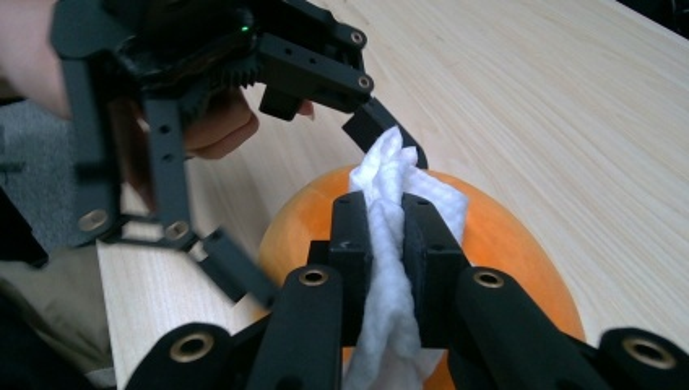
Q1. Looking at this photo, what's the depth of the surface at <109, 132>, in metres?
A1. 0.112

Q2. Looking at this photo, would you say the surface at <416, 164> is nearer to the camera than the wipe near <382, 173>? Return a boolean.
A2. false

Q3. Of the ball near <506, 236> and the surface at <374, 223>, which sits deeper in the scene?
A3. ball near <506, 236>

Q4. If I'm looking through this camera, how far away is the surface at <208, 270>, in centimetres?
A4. 10.8

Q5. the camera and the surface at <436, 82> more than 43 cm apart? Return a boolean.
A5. false

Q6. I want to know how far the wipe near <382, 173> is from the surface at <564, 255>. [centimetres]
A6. 18.3

